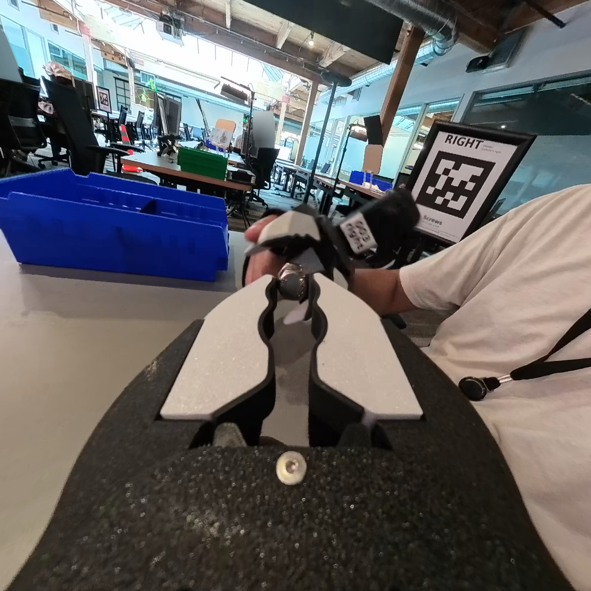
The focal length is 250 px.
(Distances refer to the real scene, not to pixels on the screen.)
The segment joining pixel (472, 14) and pixel (566, 317) has a length of 4.89 m.
The z-distance from the camera to pixel (472, 14) is 3.10 m.
The depth of pixel (503, 24) is 3.29 m.
The z-distance from the camera to pixel (546, 109) is 3.11 m.
